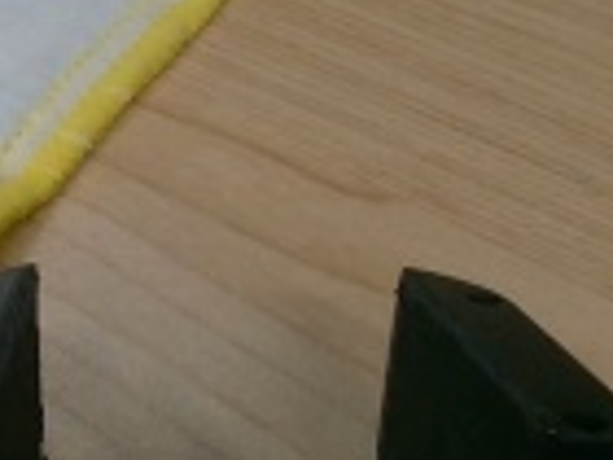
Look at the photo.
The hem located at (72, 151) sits 15 cm from the camera.
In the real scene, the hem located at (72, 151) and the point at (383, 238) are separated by 5 cm, point to point.
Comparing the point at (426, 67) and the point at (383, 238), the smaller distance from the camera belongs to the point at (383, 238).
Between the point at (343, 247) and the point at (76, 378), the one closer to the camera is the point at (76, 378).
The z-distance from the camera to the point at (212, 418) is 13 cm.
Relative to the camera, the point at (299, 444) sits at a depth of 13 cm.
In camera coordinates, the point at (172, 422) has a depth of 12 cm.
